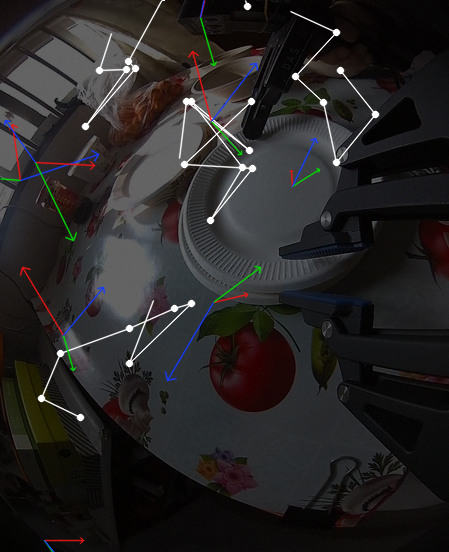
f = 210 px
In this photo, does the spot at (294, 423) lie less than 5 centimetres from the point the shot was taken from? No.
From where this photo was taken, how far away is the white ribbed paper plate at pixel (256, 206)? 17.4 centimetres.
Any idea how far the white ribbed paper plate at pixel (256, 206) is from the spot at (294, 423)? 17.4 centimetres.
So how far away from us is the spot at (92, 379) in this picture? 21.4 centimetres.
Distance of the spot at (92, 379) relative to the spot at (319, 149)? 37.4 centimetres.
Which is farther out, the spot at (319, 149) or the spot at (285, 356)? The spot at (319, 149).
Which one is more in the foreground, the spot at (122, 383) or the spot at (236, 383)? The spot at (236, 383).
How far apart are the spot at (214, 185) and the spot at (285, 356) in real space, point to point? 16.3 centimetres.
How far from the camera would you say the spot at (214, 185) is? 19.2 centimetres.
